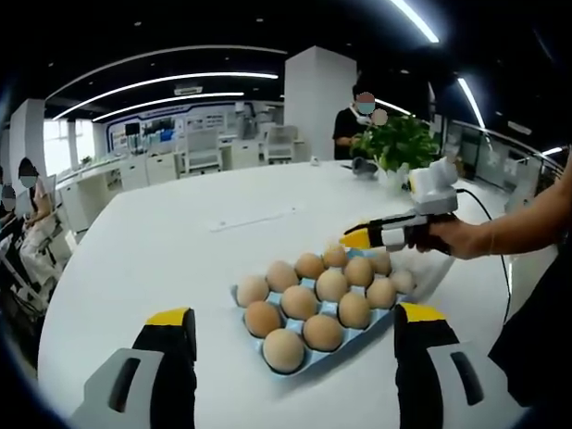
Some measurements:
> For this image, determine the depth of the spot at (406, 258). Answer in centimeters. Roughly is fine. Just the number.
34
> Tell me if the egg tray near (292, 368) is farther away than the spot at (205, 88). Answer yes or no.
no
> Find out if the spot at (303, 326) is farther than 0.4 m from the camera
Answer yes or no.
no
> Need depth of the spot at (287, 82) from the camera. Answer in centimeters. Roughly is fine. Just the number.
331
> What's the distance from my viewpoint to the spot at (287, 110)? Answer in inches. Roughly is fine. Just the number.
138
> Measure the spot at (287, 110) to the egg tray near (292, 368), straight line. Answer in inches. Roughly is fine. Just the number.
158
